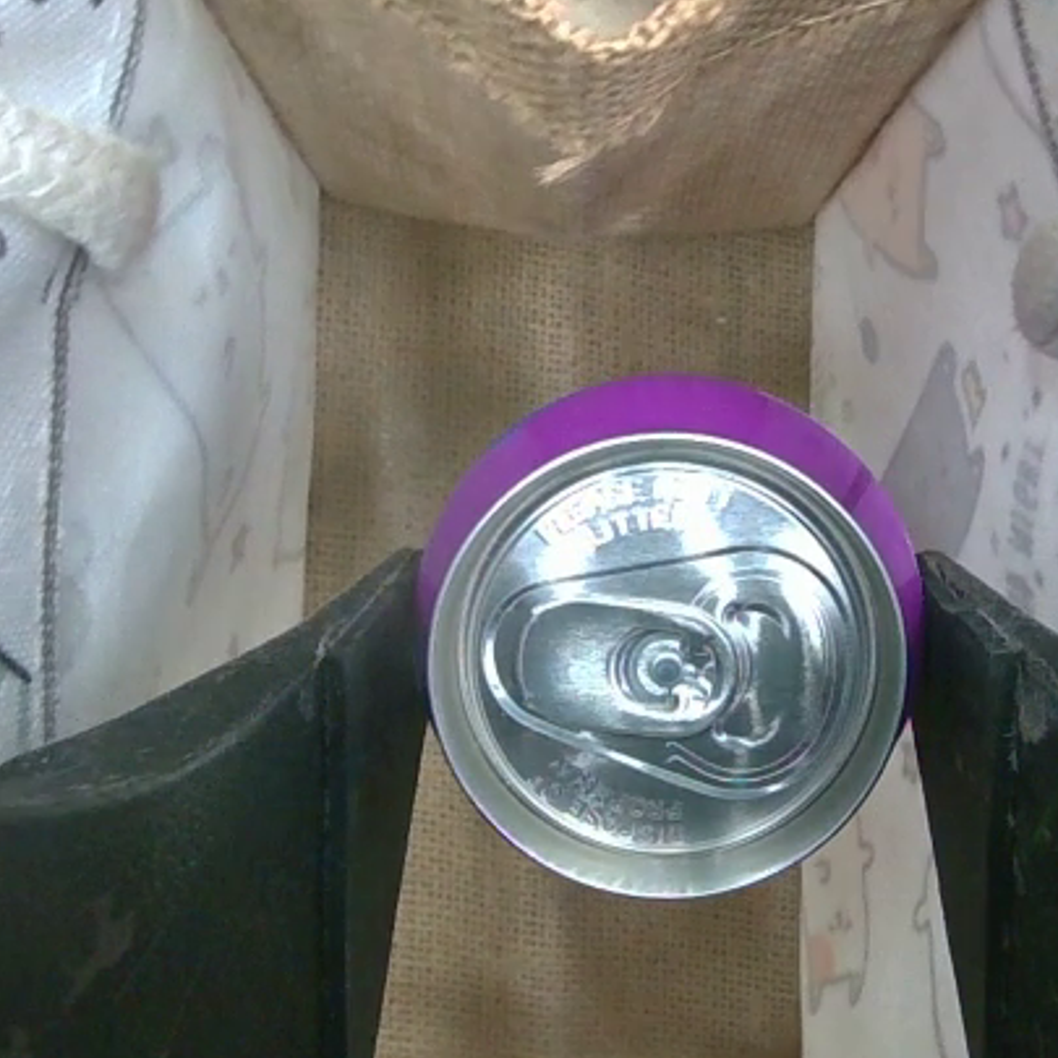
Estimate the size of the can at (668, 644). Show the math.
Physical size ≈ 6.0 cm
Opposite edges: (668, 377), (668, 897)
Size in the image = 897 - 377 = 520 px
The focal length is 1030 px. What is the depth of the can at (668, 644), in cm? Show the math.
Distance from the camera = focal length · physical size / size in the image = 1030 · 6.0 / 520 = 11.9 cm
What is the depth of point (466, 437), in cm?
23.9
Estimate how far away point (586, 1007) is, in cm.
23.5
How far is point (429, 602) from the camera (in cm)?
12.1
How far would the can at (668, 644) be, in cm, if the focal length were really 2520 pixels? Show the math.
Distance from the camera = focal length · physical size / size in the image = 2520 · 6.0 / 520 = 29.1 cm
